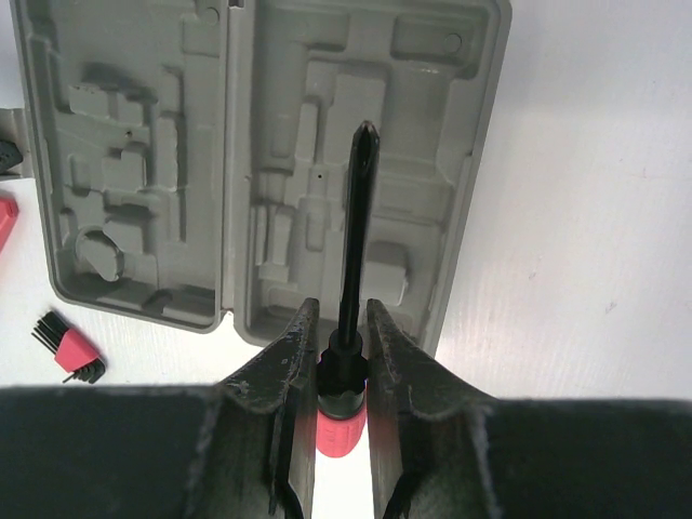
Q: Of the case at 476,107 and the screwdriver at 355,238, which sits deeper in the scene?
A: The case, I'd say.
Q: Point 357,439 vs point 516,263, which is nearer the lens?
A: It's point 357,439.
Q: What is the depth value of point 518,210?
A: That's 23.0 centimeters.
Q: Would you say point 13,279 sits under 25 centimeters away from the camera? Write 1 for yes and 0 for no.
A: 0
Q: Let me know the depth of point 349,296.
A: I'd say 12.8 centimeters.
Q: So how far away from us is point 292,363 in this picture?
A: That's 8.8 centimeters.
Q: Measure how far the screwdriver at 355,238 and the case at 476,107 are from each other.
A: ~11.5 centimeters
